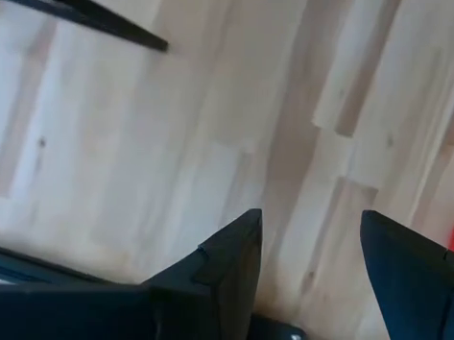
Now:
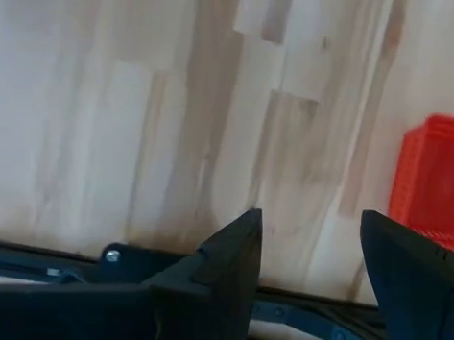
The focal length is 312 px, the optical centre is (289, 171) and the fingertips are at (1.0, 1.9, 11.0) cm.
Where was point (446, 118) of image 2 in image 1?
out of view
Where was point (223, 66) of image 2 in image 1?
[299, 153]
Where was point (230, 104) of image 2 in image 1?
[302, 185]
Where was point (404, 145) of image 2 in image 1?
out of view
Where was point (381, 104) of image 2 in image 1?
[436, 195]
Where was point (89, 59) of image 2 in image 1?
[191, 138]
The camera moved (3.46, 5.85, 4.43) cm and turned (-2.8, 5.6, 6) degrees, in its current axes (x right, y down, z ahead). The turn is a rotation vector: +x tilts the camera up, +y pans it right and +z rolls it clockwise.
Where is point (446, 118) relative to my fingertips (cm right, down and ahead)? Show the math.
Match in image 1: out of view, so can't triangulate
Estimated depth ~ 25.1 cm
Right of the camera ~ 12.8 cm
Down from the camera ~ -4.3 cm
Offset = (right, down, depth) - fingertips = (12.8, -4.3, 25.1) - (1.0, 1.9, 11.0) = (11.8, -6.2, 14.1) cm
Between the fingers? no
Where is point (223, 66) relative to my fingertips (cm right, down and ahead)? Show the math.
Match in image 1: (299, 153)
Lens distortion: small
Corrected for the turn = (299, 153) rotated by (2.8, -5.6, -6) degrees = (266, 138)
Shift in y = 138 - 66 = 72 px
Pixels from centre = 138 - 171 = -33 px
Depth = (focal length * move down - pixels from centre * move ahead) / shift = (312 * 5.85 - (-33) * 4.43) / 72 = (1825.2 - (-146.19)) / 72 = 1971.39 / 72 = 27.4 cm
Right of the camera = (x - centre x) * depth / focal length = (223 - 289) * 27.4 / 312 = -5.8 cm
Down from the camera = (y - centre y) * depth / focal length = (66 - 171) * 27.4 / 312 = -9.2 cm
Offset = (right, down, depth) - fingertips = (-5.8, -9.2, 27.4) - (1.0, 1.9, 11.0) = (-6.8, -11.1, 16.4) cm
Between the fingers? no
